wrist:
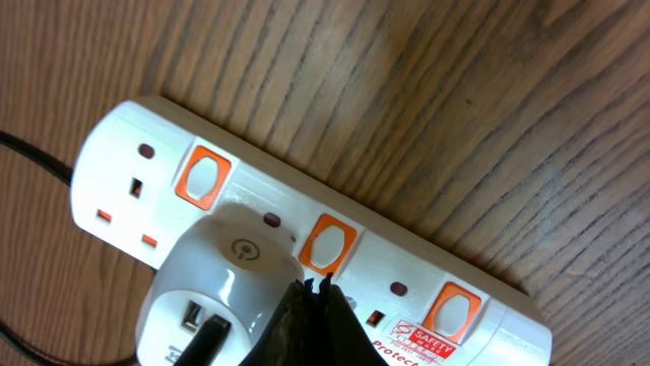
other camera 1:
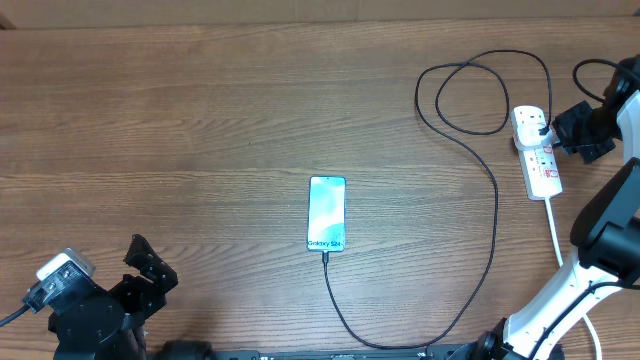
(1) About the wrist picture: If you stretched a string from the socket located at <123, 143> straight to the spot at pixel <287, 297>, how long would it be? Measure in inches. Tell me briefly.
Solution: Straight line: 3.6 inches.
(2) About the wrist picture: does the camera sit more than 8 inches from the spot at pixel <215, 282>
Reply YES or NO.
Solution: NO
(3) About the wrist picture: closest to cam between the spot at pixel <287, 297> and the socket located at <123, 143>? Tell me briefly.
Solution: Looks like the spot at pixel <287, 297>.
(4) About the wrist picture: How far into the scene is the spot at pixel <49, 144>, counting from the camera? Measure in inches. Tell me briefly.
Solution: 6.4 inches from the camera.
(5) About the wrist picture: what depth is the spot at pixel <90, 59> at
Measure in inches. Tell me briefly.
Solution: 5.6 inches from the camera.
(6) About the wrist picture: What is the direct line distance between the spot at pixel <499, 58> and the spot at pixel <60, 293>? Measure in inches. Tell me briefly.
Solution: Roughly 10.5 inches.
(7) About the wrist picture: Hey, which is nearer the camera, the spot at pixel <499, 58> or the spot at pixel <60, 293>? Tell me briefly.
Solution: the spot at pixel <499, 58>
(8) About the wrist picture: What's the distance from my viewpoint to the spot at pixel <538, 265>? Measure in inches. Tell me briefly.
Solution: The depth is 5.3 inches.
